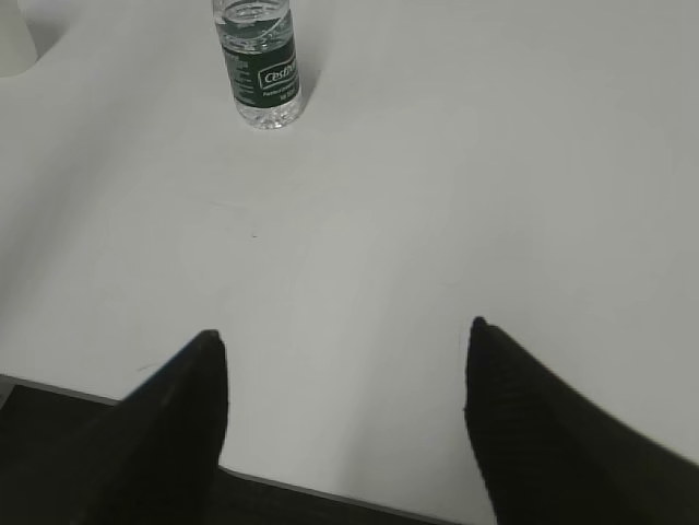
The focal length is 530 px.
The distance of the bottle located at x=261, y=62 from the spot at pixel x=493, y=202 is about 8.5 inches.
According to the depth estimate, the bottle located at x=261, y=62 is 16.9 inches from the camera.
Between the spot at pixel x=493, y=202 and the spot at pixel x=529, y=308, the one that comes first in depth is the spot at pixel x=529, y=308.
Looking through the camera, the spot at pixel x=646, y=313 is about 14.4 inches away.
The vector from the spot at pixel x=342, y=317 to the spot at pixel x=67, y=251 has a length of 8.4 inches.
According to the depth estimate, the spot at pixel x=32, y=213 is 16.7 inches from the camera.
